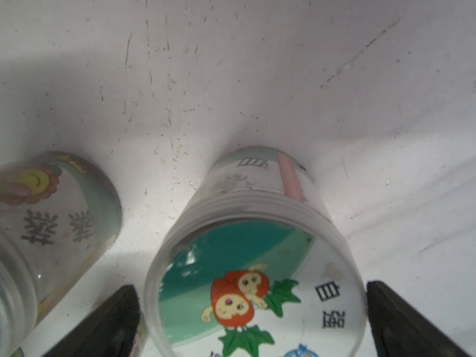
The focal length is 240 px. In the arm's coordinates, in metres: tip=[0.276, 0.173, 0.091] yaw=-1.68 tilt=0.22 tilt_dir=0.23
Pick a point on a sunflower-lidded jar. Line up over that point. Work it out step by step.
Sunflower-lidded jar: pixel (10, 230)
Spot straight below the gripper: (251, 296)
Gap right in the picture ≈ -0.107 m
Gap up in the picture ≈ 0.017 m
Picture right, in the arm's axes = (cos(yaw), sin(yaw)) = (cos(-1.68), sin(-1.68)) = (-0.109, -0.994)
Picture up, in the arm's axes = (-sin(yaw), cos(yaw)) = (0.994, -0.109)
Move = gap right × picture right + gap up × picture up = -0.107 × (-0.109, -0.994) + 0.017 × (0.994, -0.109) = (0.029, 0.105) m
New position = tip + move = (0.276, 0.173) + (0.029, 0.105) = (0.305, 0.278) m
Distance to move = √(0.029² + 0.105²) = 0.109 m
Lined up to begin with (within 0.02 m)? 0.109 ≥ 0.02, so no
